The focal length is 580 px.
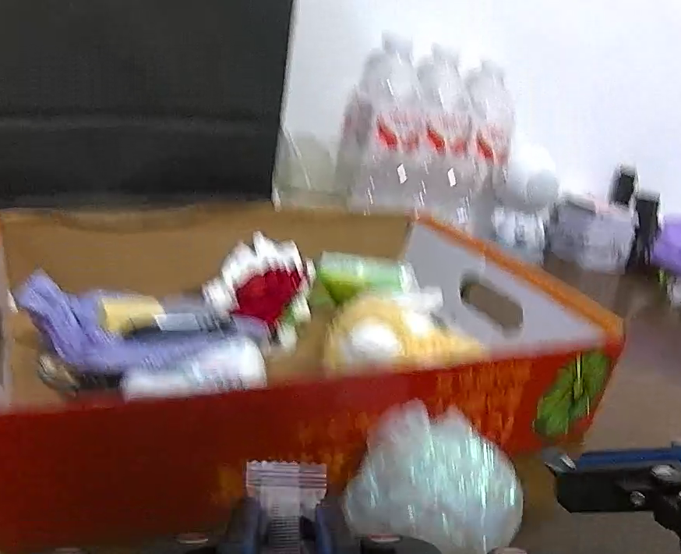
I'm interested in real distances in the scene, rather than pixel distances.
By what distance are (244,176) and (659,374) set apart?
390mm

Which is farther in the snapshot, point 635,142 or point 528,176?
point 635,142

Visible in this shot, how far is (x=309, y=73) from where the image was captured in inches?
23.01

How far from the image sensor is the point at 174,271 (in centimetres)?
40.1

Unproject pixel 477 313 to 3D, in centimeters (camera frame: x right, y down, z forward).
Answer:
(10.0, 2.5, 41.7)

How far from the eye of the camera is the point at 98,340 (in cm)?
25.6

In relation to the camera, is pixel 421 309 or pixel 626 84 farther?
pixel 626 84

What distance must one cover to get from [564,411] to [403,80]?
400 millimetres

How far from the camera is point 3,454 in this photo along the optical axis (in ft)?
0.517

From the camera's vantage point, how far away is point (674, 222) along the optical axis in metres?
0.665

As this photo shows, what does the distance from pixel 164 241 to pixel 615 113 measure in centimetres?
68.3

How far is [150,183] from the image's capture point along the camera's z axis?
0.445 meters

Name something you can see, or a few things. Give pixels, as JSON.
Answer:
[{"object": "clear sachet", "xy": [285, 534]}]

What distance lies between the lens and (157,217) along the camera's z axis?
0.381 m

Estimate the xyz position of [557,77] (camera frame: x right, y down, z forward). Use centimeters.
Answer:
(28.7, -27.0, 70.5)

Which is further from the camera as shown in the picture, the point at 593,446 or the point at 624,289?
the point at 624,289

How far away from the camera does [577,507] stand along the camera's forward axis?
211 millimetres

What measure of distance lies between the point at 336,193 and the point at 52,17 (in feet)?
1.067
